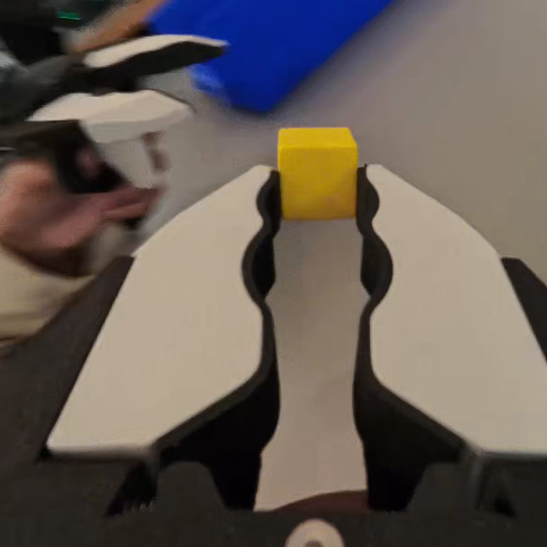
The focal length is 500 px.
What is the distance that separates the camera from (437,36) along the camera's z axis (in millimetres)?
365

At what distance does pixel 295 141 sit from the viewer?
0.409ft

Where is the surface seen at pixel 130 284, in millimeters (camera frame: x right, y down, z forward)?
(-24, 1, 91)

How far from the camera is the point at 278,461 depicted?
23.0 cm

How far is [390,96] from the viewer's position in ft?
1.152

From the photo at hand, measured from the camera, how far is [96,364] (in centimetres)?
7.8

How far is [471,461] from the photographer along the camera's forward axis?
6.4 centimetres

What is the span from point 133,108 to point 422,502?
24.9 cm

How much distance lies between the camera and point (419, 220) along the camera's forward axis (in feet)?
0.329

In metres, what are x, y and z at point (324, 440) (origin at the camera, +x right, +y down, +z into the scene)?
(0.024, 0.068, 0.222)

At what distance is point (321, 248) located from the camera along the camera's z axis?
0.976 feet

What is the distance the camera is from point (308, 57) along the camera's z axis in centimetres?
44.3

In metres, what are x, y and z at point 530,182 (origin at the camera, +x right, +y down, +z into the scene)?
(0.130, -0.047, 0.232)
